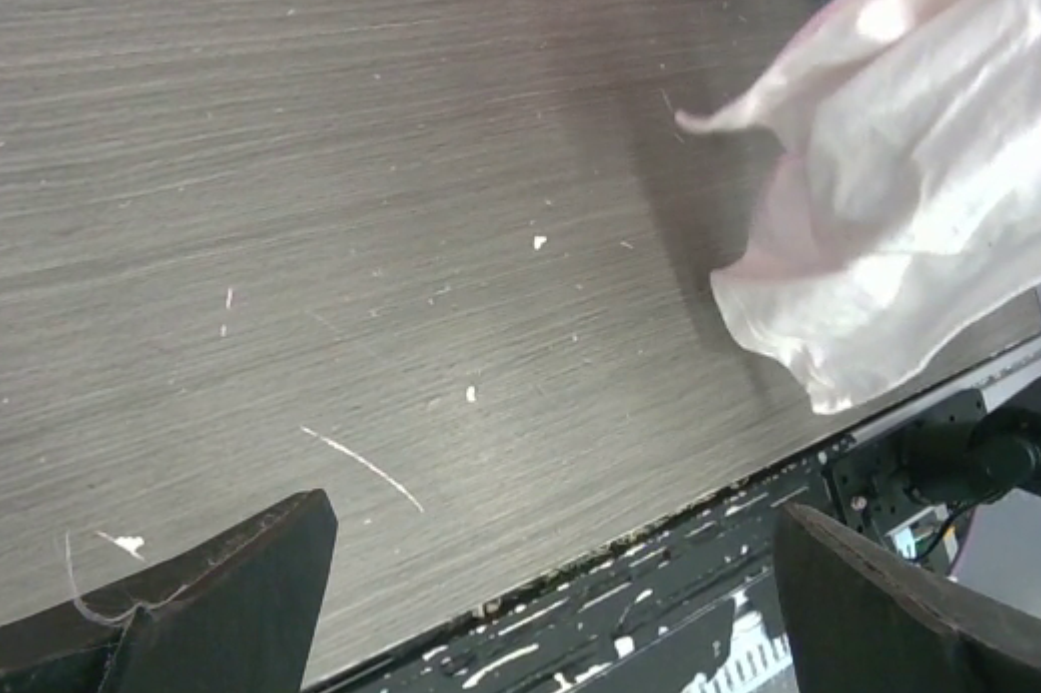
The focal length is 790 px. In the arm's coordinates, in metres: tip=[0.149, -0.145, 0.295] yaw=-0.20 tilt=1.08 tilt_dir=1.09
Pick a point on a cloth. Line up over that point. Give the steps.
Cloth: pixel (987, 111)
Where the gripper would land: (292, 511)
Offset right in the image ~ 0.262 m
Offset up in the image ~ 0.187 m
Image right, in the arm's axes = (cos(yaw), sin(yaw)) = (cos(-0.20), sin(-0.20)) = (0.980, -0.199)
Image up, in the arm's axes = (-sin(yaw), cos(yaw)) = (0.199, 0.980)
Move = offset right * image right + offset up * image up = 0.262 * (0.980, -0.199) + 0.187 * (0.199, 0.980) = (0.294, 0.131) m
Target = tip + move = (0.149, -0.145) + (0.294, 0.131) = (0.443, -0.014) m
Distance to move = sqrt(0.294**2 + 0.131**2) = 0.322 m
Lined up to begin with (within 0.02 m)? 0.322 >= 0.02, so no
